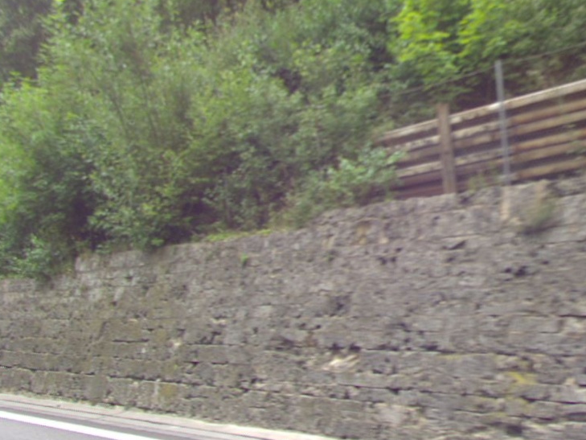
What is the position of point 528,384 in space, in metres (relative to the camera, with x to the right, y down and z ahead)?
(2.21, 1.49, 7.24)

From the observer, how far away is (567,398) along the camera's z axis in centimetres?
691

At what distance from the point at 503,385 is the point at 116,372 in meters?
7.84

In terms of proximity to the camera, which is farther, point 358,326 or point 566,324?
point 358,326

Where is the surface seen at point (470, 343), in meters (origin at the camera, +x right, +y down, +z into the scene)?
(1.79, 1.21, 7.93)

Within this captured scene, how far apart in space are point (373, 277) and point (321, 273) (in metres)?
0.99

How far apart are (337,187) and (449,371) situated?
2995 mm

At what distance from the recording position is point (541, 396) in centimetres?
712

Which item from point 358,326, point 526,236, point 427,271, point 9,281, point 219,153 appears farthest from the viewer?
point 9,281

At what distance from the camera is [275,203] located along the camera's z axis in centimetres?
1215

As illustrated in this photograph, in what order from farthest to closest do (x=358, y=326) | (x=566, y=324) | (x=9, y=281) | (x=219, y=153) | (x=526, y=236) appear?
(x=9, y=281) → (x=219, y=153) → (x=358, y=326) → (x=526, y=236) → (x=566, y=324)

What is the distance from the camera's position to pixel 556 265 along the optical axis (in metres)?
7.44

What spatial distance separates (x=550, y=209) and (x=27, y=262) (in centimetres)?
1222

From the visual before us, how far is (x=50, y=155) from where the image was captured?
1618 cm

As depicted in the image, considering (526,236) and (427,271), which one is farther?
(427,271)

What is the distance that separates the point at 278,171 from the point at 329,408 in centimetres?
433

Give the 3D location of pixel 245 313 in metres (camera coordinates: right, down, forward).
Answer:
(-0.63, 1.24, 11.17)

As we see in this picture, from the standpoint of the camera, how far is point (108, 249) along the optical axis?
15157 mm

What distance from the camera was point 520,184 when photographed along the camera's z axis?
8175 mm

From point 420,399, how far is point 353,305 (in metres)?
1.67

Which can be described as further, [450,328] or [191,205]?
[191,205]

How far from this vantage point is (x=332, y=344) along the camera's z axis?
377 inches

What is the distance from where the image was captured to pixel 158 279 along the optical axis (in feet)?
43.9
